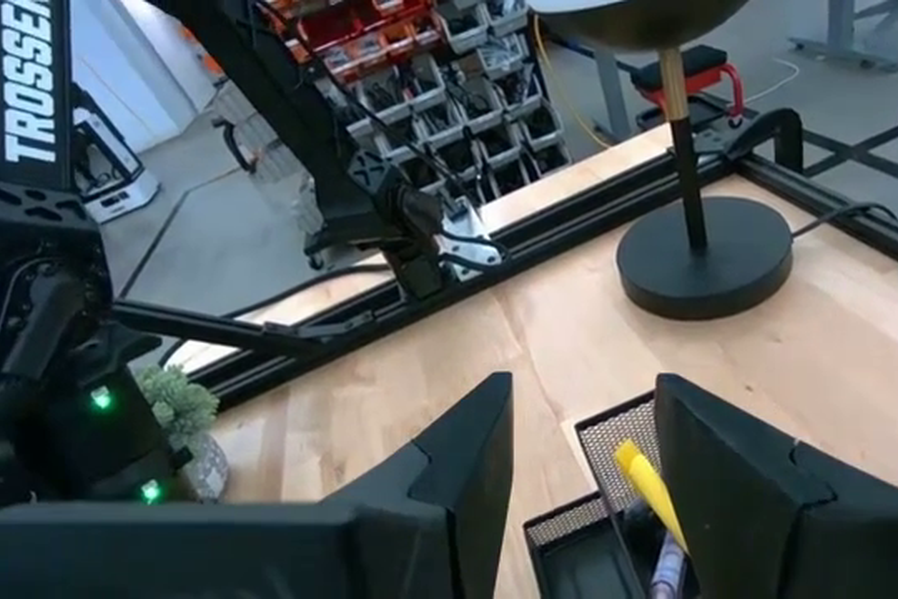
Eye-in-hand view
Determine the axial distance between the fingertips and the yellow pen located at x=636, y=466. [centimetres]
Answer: Still 10.0 centimetres.
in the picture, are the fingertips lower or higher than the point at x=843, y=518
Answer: The fingertips are higher in the picture.
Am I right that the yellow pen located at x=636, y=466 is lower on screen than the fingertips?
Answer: Yes.
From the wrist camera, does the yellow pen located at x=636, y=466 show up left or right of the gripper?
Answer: My answer: right.
